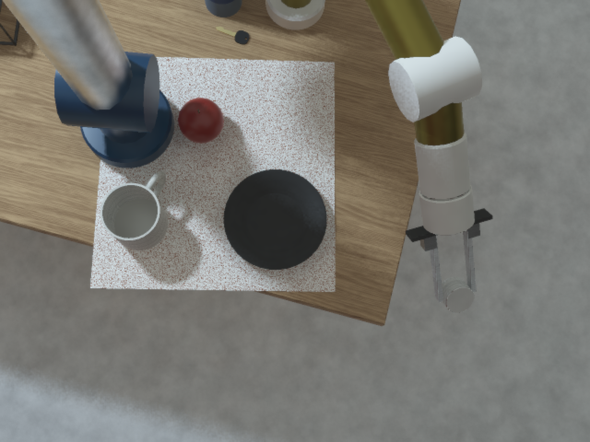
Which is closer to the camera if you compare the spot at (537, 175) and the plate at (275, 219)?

The plate at (275, 219)

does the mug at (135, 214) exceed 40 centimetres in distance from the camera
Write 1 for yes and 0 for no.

1

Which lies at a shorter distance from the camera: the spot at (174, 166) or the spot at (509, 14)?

The spot at (174, 166)

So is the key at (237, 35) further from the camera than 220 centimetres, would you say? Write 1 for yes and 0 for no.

0

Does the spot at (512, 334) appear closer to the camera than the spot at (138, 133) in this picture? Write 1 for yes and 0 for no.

0

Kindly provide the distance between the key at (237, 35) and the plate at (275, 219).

Around 31.0 centimetres

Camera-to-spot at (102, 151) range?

Around 96.5 centimetres

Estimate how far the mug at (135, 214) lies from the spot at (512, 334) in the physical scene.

Around 103.5 centimetres

